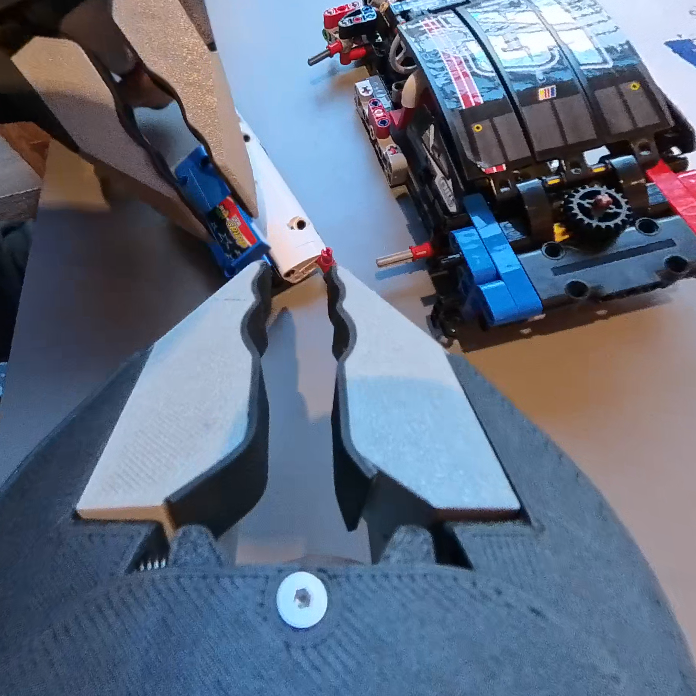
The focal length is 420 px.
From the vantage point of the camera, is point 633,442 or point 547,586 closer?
point 547,586

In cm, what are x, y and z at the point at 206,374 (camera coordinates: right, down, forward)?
(-3.0, 0.5, 8.6)

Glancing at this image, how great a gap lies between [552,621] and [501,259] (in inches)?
4.63

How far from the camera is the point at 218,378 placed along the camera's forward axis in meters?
0.086

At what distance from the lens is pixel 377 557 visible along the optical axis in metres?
0.153

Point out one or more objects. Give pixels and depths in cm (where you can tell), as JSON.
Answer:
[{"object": "red pin", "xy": [325, 257]}, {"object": "part-built car", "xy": [532, 145], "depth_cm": 15.1}, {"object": "blue panel", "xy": [211, 199], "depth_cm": 18.1}]

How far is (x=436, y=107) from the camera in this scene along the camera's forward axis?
0.158m

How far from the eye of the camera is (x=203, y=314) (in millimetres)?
103

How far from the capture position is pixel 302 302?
0.659ft

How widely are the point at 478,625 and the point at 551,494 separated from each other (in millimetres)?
28

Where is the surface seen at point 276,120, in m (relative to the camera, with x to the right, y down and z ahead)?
(-0.047, -0.144, 0.248)

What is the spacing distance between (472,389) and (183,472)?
0.057m

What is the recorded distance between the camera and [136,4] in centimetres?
13.9

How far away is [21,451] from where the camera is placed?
0.179 meters

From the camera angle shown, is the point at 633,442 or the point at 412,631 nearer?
the point at 412,631

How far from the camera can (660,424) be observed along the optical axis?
17.6cm

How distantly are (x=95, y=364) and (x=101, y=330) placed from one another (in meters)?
0.018
